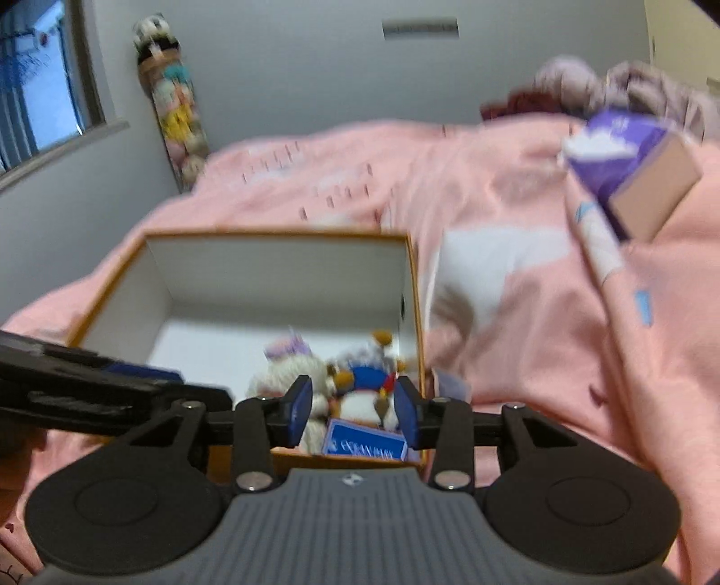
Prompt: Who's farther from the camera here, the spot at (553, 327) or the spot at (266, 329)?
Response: The spot at (266, 329).

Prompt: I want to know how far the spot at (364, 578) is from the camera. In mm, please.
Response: Roughly 34 millimetres.

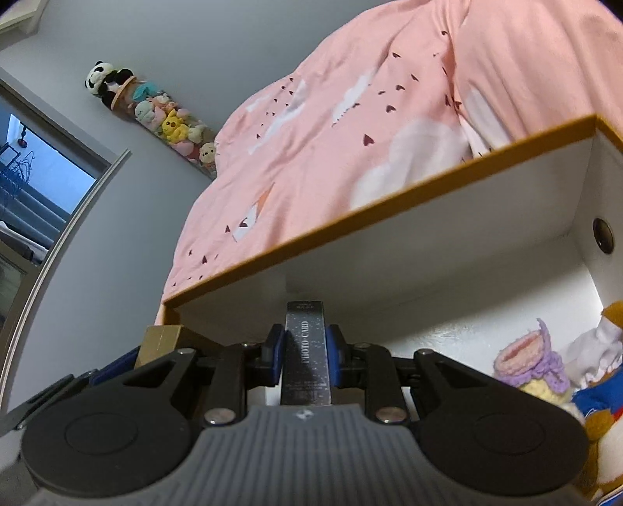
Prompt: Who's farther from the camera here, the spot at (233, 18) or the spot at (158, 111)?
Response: The spot at (158, 111).

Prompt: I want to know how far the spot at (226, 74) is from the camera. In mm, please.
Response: Roughly 1472 millimetres.

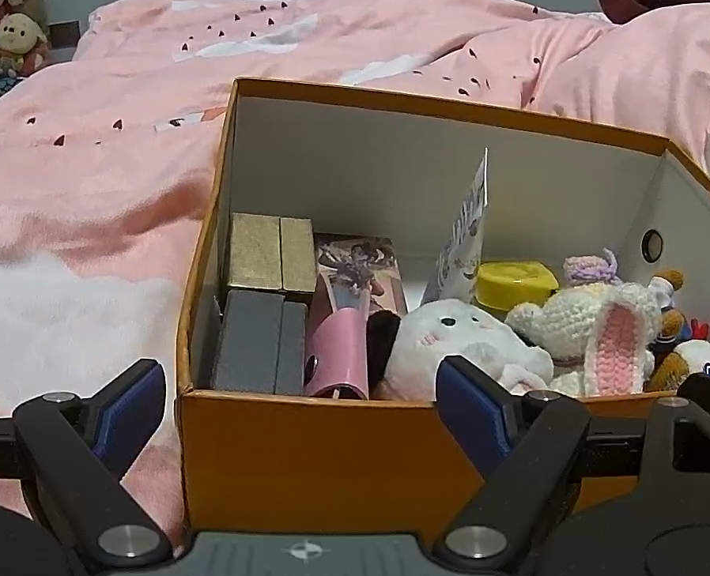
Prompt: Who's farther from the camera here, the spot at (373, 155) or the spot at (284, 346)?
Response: The spot at (373, 155).

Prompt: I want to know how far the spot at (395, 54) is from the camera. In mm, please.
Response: Roughly 695 millimetres.

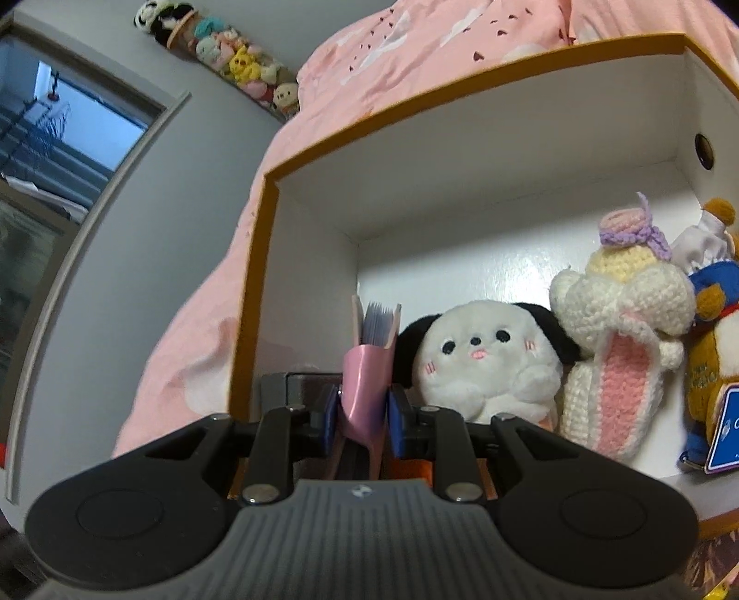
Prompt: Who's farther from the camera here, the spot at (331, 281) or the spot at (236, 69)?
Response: The spot at (236, 69).

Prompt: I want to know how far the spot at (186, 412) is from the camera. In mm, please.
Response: Roughly 249 millimetres.

